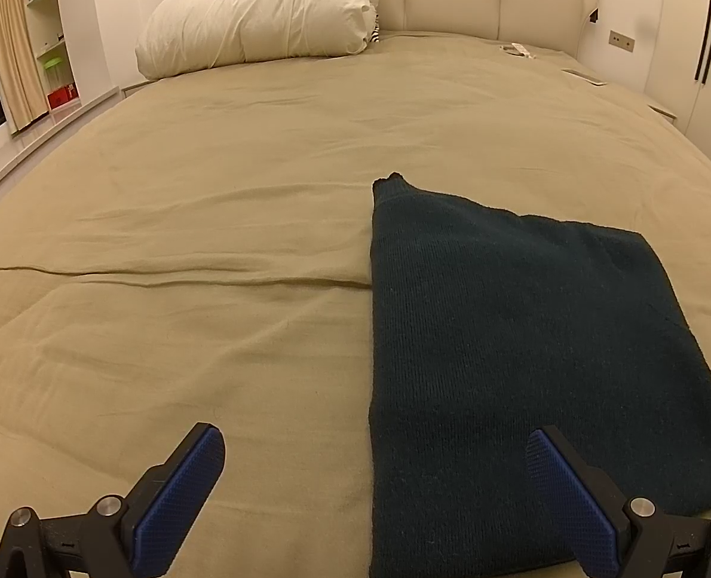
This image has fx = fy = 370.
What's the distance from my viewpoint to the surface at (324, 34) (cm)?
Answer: It's roughly 96.3 cm from the lens.
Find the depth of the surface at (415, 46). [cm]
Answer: It's 114.4 cm away.
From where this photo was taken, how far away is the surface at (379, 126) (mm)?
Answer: Somewhere near 524 mm.
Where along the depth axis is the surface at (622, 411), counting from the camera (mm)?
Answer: It's roughly 164 mm from the lens.
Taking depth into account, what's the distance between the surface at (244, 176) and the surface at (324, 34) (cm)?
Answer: approx 85.3 cm
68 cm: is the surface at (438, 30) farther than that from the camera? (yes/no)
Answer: yes
